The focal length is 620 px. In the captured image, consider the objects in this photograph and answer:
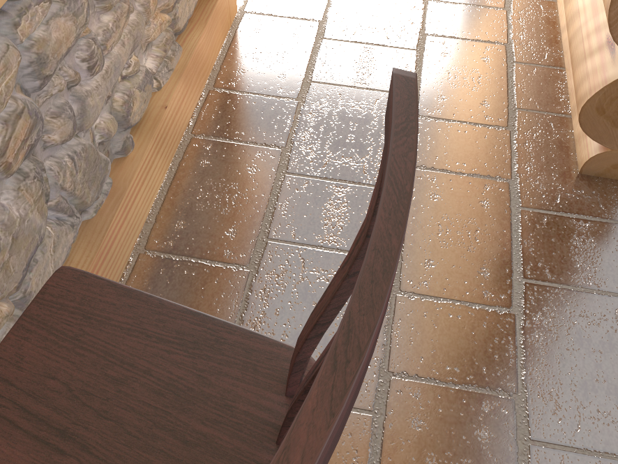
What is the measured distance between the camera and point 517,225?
2.07m

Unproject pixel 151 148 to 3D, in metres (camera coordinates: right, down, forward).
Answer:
(-0.51, -0.27, 2.00)

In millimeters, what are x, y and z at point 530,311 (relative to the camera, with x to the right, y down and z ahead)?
(668, 240, 1868)

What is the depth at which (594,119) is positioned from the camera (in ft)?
6.67

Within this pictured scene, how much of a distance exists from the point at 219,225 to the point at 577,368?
3.84 feet

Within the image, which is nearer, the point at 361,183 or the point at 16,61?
the point at 16,61

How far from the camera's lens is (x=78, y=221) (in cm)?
166

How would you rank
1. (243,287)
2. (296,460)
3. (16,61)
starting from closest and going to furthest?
(296,460) → (16,61) → (243,287)

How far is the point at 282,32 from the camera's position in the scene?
8.91 ft

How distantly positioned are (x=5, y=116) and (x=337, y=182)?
1.14 m

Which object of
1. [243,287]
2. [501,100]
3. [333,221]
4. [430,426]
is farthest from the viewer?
[501,100]

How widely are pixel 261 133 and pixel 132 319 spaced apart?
1550mm

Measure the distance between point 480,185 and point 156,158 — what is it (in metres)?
1.12

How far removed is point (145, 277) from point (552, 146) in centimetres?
154

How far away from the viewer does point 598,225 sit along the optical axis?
208 centimetres

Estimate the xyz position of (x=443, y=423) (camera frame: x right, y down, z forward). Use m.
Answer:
(0.36, 0.51, 1.65)

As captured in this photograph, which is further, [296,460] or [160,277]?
[160,277]

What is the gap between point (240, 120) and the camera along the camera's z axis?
236 cm

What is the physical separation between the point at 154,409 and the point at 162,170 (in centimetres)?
147

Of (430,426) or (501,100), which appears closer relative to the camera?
(430,426)

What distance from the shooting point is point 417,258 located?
1980 mm

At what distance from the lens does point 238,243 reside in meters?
2.00

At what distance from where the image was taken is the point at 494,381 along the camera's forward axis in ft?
5.66
